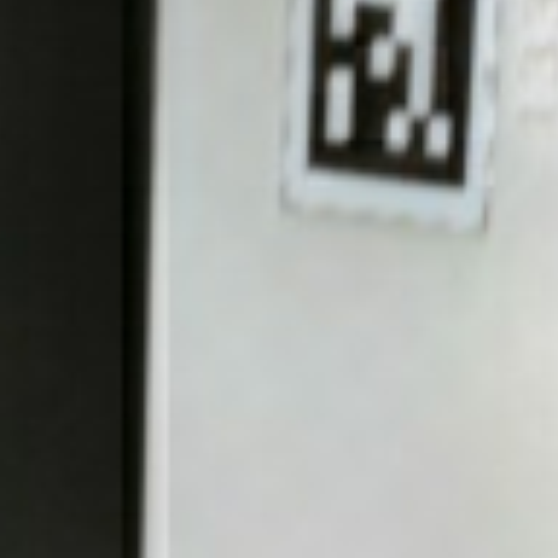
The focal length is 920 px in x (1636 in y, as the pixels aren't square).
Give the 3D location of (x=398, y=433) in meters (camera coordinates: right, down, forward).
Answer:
(0.015, 0.011, 0.117)

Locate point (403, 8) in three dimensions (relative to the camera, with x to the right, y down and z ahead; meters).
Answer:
(0.015, -0.018, 0.109)

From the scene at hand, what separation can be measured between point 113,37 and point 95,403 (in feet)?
0.114

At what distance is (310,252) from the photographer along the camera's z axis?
0.375ft

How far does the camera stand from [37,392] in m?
0.156

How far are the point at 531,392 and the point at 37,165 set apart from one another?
0.081 metres

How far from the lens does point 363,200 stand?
0.113 meters

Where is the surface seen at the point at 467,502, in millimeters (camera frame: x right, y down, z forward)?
(24, 16, 117)

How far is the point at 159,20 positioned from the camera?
11.2 centimetres

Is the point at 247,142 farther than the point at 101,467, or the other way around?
the point at 101,467

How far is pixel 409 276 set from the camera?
0.114 m

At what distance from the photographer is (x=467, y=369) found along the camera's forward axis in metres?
0.115

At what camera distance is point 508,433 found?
0.379 feet

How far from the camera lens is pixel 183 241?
0.379 ft

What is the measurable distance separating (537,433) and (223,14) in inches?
1.92

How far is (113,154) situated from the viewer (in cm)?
14.9

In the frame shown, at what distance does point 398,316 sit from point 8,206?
7.0cm

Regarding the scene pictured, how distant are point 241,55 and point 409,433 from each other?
0.034 meters

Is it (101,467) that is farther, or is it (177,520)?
(101,467)

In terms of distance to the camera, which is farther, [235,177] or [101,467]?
[101,467]
